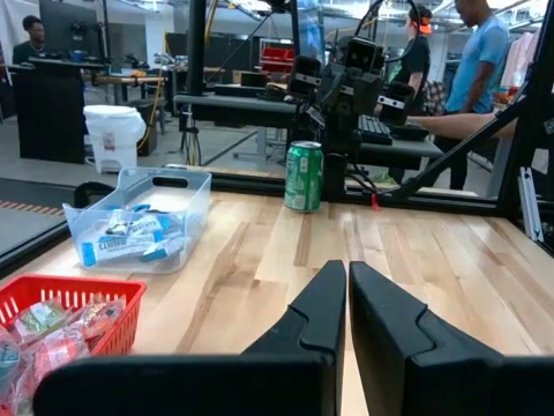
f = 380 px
less depth (the green can vs the basket at pixel (29, 289)) = basket
the green can measured width (cm) = 6.0
approx. length of the green can (cm) = 11.6
